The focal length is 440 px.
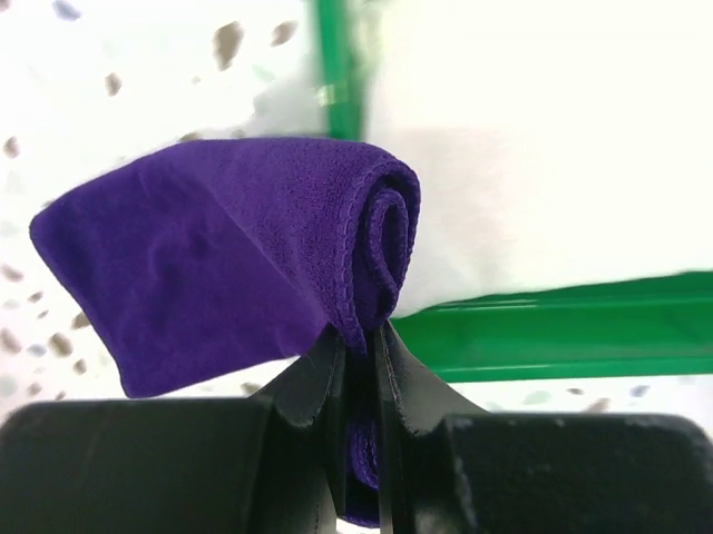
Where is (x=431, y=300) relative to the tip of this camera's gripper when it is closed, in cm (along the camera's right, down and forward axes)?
(4.3, -0.1, 12.7)

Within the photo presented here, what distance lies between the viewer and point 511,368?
235mm

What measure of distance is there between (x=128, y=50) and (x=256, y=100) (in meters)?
0.077

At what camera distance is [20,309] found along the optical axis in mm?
312

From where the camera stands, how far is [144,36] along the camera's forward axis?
0.795ft

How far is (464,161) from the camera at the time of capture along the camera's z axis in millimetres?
249

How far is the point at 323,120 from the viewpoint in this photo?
0.252 meters

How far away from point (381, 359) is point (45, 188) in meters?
0.284

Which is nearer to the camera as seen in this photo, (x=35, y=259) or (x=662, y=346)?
(x=662, y=346)

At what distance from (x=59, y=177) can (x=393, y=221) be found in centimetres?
26.9

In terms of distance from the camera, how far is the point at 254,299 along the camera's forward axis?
207 millimetres

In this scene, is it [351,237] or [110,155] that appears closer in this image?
[351,237]

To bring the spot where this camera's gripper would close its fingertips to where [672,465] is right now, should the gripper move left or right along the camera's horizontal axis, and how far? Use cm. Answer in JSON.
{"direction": "right", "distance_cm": 2.3}

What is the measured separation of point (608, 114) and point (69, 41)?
30.3 cm

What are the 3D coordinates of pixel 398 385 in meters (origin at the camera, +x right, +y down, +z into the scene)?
(0.006, 0.022, 0.087)

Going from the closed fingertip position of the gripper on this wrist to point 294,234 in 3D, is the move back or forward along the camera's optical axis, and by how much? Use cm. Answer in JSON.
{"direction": "back", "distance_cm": 4.1}

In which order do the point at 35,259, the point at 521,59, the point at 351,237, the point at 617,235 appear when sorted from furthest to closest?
the point at 35,259 > the point at 617,235 > the point at 521,59 > the point at 351,237

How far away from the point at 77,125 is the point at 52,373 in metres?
0.191

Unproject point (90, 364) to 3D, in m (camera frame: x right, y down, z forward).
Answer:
(-0.206, 0.068, 0.325)

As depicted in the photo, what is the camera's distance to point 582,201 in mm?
249

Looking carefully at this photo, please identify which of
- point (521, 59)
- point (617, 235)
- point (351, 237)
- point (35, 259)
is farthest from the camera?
point (35, 259)

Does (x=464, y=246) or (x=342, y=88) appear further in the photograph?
(x=464, y=246)

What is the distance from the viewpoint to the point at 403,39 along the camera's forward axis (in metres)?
0.230

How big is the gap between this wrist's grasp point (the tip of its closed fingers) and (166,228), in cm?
12.0

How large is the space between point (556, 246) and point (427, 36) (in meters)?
0.139

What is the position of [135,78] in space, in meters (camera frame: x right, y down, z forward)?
(-0.133, -0.113, 0.251)

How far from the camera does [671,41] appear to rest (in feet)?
0.708
